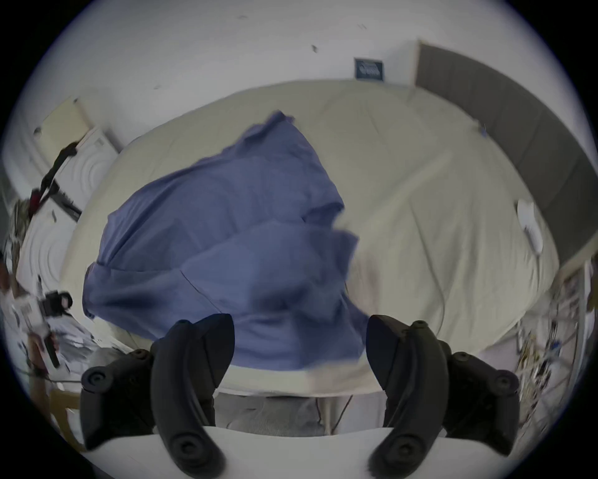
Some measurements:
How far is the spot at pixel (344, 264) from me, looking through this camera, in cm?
21.9 centimetres.
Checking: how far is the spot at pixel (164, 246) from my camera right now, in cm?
25.9 centimetres.
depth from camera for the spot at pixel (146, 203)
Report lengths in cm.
31.9 centimetres.
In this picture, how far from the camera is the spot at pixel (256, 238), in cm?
24.8 centimetres.
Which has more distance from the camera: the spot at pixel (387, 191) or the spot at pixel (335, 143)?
The spot at pixel (335, 143).
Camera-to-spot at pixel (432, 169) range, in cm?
28.0 centimetres.
